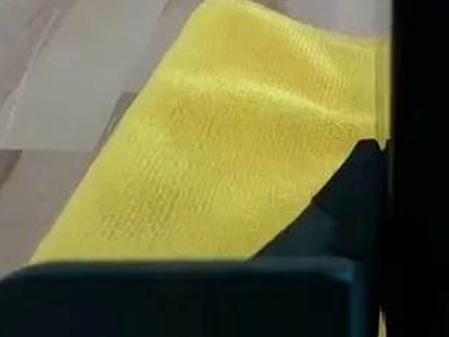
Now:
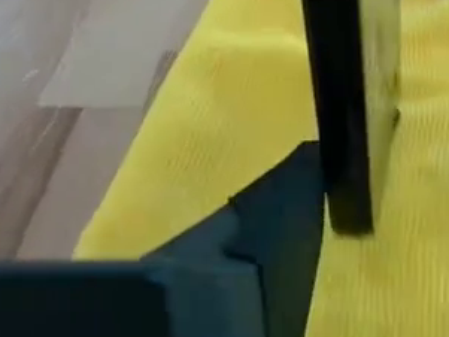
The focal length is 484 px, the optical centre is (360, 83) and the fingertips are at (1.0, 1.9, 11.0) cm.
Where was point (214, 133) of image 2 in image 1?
[168, 181]
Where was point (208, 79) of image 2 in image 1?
[167, 122]
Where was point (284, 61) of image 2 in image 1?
[252, 107]
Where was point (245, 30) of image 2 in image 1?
[211, 73]
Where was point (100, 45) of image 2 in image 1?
[55, 83]
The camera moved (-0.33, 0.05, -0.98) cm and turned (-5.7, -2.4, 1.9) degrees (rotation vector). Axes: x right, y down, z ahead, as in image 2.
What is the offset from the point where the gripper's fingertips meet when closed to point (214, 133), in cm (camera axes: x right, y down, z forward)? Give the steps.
Same point in image 1: (168, 181)
Lens distortion: small
With the camera's turn undone = (168, 181) rotated by (5.7, 2.4, -1.9) degrees = (196, 136)
Shift in x = 196 - 214 = -18 px
Pixels from centre = 196 - 360 = -164 px
Depth = (focal length * move right - pixels from centre * move ahead) / shift = (484 * (-0.33) - (-164) * (-0.98)) / (-18) = (-159.72 - 160.72) / (-18) = -320.44 / (-18) = 17.8 cm
Right of the camera = (x - centre x) * depth / focal length = (214 - 360) * 17.8 / 484 = -5.4 cm
Down from the camera = (y - centre y) * depth / focal length = (133 - 83) * 17.8 / 484 = 1.8 cm
From the fingertips = (right, down, depth) - fingertips = (-5.4, 1.8, 17.8) - (1.0, 1.9, 11.0) = (-6.4, -0.1, 6.8) cm
Is that point where the fingertips would close? no
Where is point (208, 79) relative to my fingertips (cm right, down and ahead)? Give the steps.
Same point in image 1: (167, 122)
Lens distortion: small
With the camera's turn undone = (167, 122) rotated by (5.7, 2.4, -1.9) degrees = (191, 79)
Shift in x = 191 - 208 = -17 px
Pixels from centre = 191 - 360 = -169 px
Depth = (focal length * move right - pixels from centre * move ahead) / shift = (484 * (-0.33) - (-169) * (-0.98)) / (-17) = (-159.72 - 165.62) / (-17) = -325.34 / (-17) = 19.1 cm
Right of the camera = (x - centre x) * depth / focal length = (208 - 360) * 19.1 / 484 = -6.0 cm
Down from the camera = (y - centre y) * depth / focal length = (79 - 83) * 19.1 / 484 = -0.2 cm
From the fingertips = (right, down, depth) - fingertips = (-6.0, -0.2, 19.1) - (1.0, 1.9, 11.0) = (-7.0, -2.1, 8.1) cm
Is that point where the fingertips would close? no
